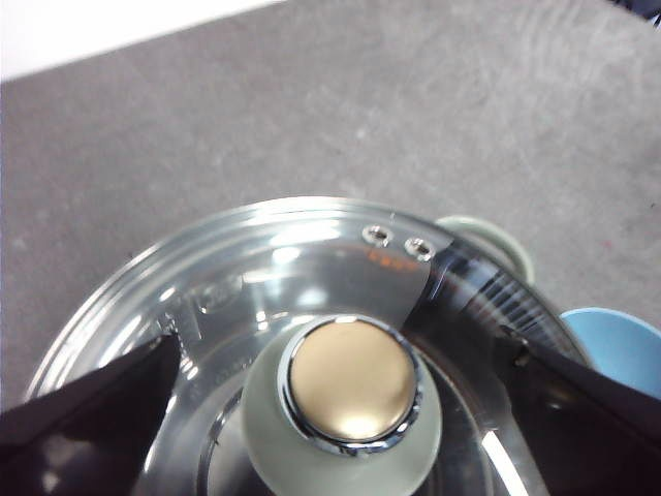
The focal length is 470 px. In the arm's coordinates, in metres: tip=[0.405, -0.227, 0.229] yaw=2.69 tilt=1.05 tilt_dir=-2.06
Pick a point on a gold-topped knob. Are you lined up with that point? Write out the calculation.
Gold-topped knob: pixel (352, 386)
Where the gripper would land if it went straight down: (334, 372)
Gap right in the image ≈ 0.005 m
Gap up in the image ≈ -0.004 m
Image right, in the arm's axes = (cos(yaw), sin(yaw)) = (cos(2.69), sin(2.69)) = (-0.900, 0.436)
Image up, in the arm's axes = (-sin(yaw), cos(yaw)) = (-0.436, -0.900)
Move = gap right × image right + gap up × image up = 0.005 × (-0.900, 0.436) + (-0.004) × (-0.436, -0.900) = (-0.003, 0.006) m
New position = tip + move = (0.405, -0.227) + (-0.003, 0.006) = (0.402, -0.221) m
Distance to move = √((-0.003)² + 0.006²) = 0.007 m
Lined up (within 0.02 m)? 0.007 < 0.02, so yes
